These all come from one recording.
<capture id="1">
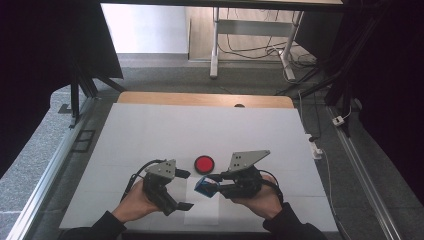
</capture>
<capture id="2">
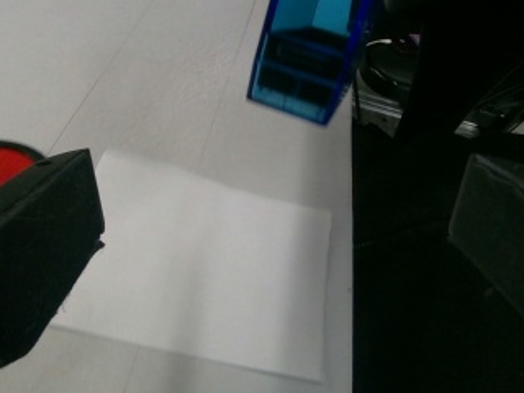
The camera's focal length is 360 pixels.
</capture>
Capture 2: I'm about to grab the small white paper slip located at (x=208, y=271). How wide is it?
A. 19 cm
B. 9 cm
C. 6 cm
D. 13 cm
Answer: D
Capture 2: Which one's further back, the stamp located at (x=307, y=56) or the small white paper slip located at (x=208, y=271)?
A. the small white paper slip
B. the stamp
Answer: A
